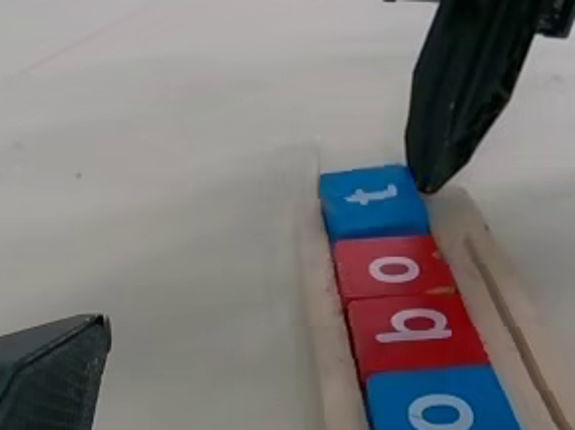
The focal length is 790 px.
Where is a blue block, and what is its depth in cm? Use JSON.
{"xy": [446, 415], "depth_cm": 18.5}
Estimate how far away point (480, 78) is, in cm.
26.8
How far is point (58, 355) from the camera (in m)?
0.084
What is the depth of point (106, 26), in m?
0.507
